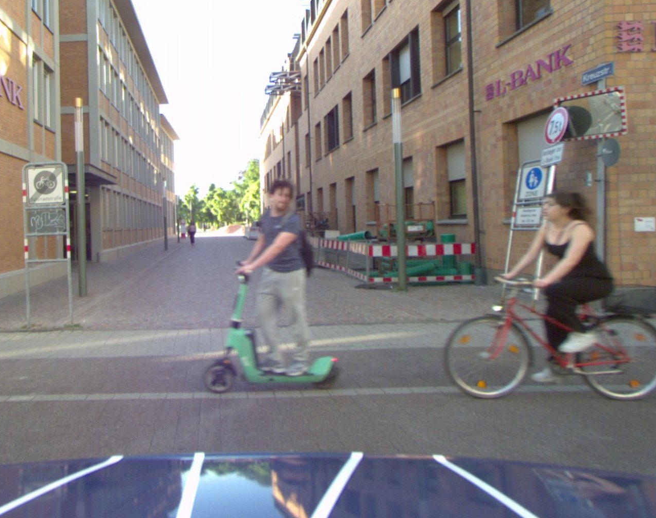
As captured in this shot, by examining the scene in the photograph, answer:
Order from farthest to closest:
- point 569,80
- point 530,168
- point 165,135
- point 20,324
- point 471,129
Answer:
point 165,135 → point 471,129 → point 530,168 → point 569,80 → point 20,324

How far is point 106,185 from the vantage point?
1816cm

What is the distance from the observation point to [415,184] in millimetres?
15296

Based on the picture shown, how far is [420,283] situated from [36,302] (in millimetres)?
8739

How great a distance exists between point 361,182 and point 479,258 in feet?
30.0

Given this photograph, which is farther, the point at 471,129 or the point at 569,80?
the point at 471,129

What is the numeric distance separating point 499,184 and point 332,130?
1531 centimetres

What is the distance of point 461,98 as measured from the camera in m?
12.4

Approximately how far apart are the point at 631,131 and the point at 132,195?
23892 millimetres

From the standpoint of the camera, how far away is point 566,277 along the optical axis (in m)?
4.67

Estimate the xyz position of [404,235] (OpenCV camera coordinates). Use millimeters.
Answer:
(1694, -610, 12566)

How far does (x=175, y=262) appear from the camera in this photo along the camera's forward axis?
1905 centimetres

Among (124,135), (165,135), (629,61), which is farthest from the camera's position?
(165,135)

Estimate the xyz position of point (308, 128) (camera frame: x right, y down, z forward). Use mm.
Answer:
(-1510, -8362, 30079)

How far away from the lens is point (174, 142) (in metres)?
55.9

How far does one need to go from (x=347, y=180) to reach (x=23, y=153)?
14.8m

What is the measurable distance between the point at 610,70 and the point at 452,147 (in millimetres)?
5126

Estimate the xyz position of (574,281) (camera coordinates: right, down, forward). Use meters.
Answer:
(1.95, 0.16, 4.69)

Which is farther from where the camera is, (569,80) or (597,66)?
(569,80)

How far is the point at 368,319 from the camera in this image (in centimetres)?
856

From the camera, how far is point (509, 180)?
1106 centimetres

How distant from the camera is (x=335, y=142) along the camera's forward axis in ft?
83.1

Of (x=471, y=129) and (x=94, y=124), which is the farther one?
(x=94, y=124)
